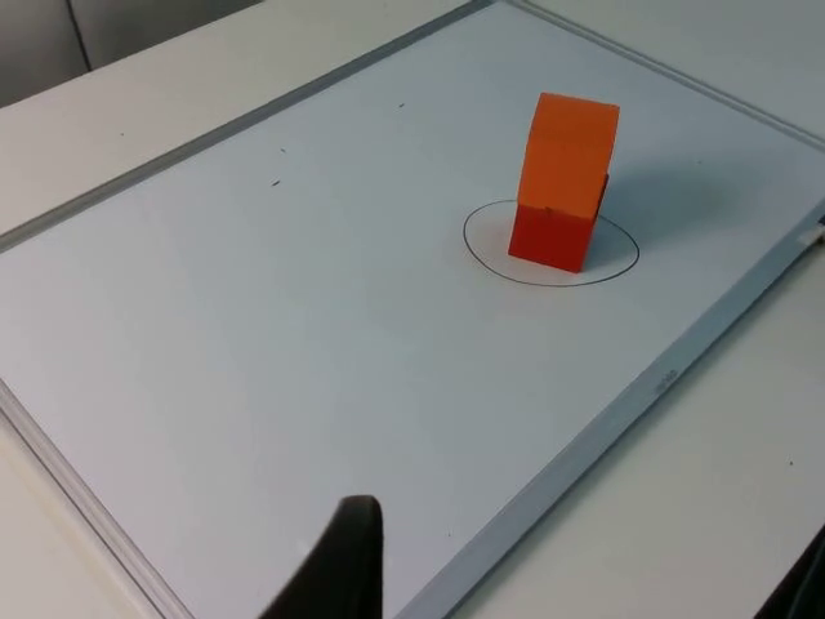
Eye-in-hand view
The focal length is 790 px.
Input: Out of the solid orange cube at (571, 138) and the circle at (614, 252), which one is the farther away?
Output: circle
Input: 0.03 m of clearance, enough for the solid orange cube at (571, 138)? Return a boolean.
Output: false
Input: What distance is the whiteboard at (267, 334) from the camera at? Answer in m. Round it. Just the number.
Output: 0.50
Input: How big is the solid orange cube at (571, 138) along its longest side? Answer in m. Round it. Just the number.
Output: 0.11
